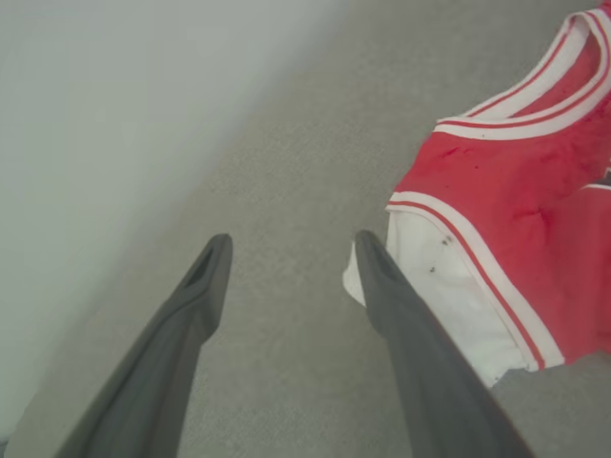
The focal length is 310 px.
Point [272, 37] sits 47.0 cm from the camera.
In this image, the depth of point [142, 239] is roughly 51.5 cm.
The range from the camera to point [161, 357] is 6.9 cm.
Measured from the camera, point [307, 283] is 26.6 cm away.
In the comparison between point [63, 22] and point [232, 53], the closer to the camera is point [63, 22].
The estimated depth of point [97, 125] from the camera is 37.8 cm.
